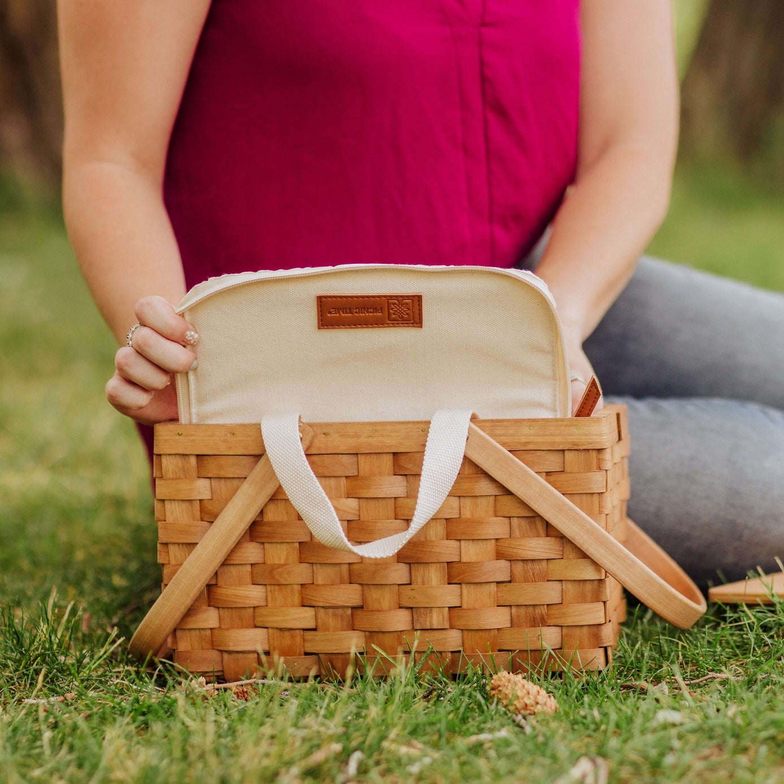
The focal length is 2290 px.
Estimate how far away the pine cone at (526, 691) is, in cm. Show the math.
Edges: (493, 675), (551, 714)
True span ≈ 4.3 cm
Span in the image = √((551 - 493)² + (714 - 675)²) = 70 px
Distance = focal length · true span / span in the image = 2290 · 4.3 / 70 = 140.7 cm
